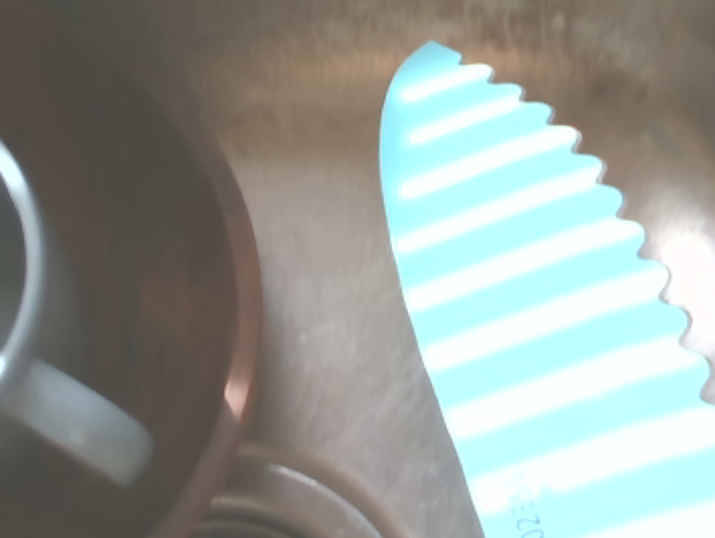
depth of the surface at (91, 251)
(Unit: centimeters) Depth: 33.8 cm.
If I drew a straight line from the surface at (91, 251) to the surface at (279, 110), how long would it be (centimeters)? I'd say 7.0 cm.
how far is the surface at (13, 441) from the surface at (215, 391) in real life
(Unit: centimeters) Straight line: 4.8 cm.
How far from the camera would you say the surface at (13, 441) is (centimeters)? About 28.8 cm from the camera.
